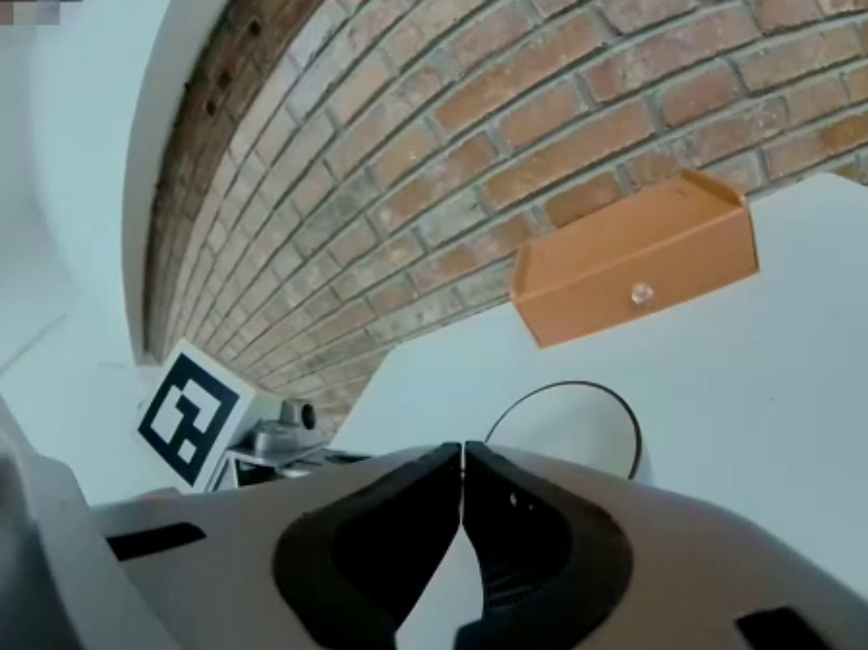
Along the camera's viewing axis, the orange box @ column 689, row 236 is 8.3 inches out.
